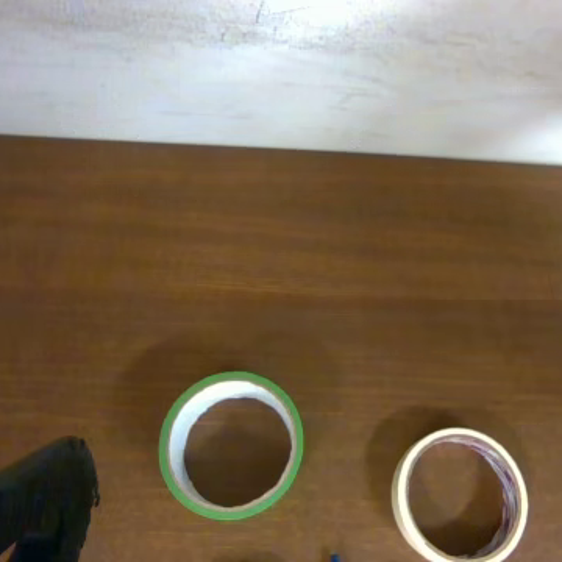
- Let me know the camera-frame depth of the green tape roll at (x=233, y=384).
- 335 mm.
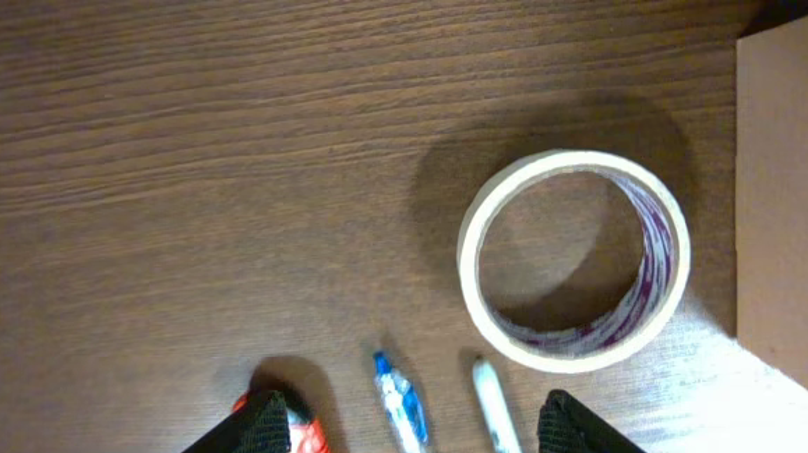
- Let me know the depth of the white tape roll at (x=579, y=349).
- 194 mm.
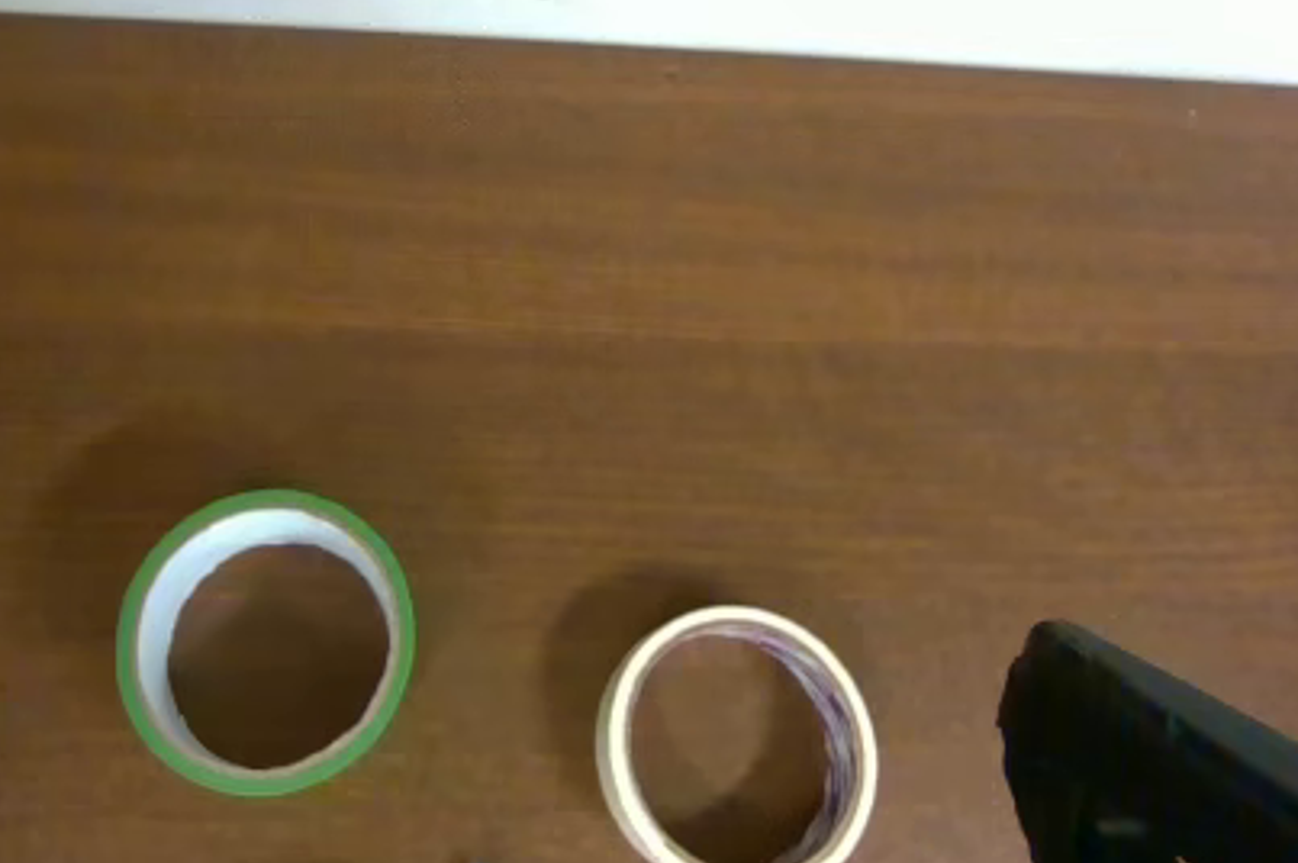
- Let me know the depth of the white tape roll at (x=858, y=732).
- 347 mm.
